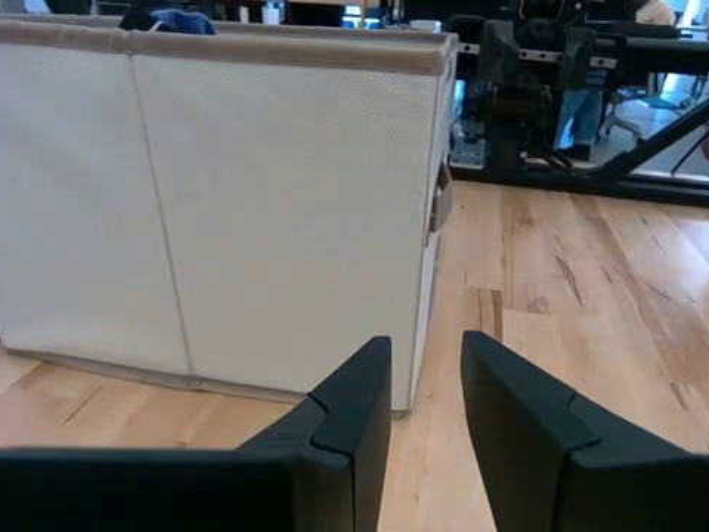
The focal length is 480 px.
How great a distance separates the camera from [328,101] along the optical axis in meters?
0.218

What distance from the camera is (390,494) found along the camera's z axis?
0.844 ft

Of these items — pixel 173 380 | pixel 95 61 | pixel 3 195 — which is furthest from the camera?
pixel 173 380

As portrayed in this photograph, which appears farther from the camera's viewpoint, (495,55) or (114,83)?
(495,55)

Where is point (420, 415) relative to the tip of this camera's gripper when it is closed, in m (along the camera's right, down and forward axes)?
(0.025, 0.077, 0.199)

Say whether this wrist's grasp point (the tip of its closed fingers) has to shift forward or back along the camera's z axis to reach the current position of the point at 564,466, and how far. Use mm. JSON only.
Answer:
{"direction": "back", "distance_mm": 52}

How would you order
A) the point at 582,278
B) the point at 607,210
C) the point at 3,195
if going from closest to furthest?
the point at 3,195 → the point at 582,278 → the point at 607,210

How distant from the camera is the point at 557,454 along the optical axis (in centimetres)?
5.8

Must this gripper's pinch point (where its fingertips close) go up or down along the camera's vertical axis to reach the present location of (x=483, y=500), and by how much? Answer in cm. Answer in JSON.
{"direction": "down", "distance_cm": 10.7}

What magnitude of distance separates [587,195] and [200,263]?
2.029 feet

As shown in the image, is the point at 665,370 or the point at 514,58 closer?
the point at 665,370

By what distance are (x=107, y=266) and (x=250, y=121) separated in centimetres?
14.3

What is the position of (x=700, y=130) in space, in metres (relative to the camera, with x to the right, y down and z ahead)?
(0.599, -0.234, 0.782)

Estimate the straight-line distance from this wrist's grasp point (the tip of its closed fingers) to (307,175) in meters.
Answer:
0.151

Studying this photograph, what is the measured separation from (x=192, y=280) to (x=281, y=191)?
0.087 meters

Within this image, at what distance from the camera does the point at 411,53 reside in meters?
0.201

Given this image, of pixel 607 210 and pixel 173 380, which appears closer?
pixel 173 380

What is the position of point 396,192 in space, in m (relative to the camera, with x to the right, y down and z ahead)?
(0.021, -0.035, 0.232)

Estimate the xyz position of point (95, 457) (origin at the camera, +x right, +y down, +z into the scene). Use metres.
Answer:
(-0.019, 0.014, 0.036)

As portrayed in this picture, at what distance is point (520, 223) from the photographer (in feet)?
1.945

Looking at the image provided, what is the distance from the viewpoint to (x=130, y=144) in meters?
0.257

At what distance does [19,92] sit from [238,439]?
22.3 centimetres

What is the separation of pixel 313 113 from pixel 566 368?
0.263 m

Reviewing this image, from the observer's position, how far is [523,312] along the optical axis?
1.361ft

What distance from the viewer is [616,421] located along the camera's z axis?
0.204 feet

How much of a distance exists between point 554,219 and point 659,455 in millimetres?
609

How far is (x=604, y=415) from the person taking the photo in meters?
0.063
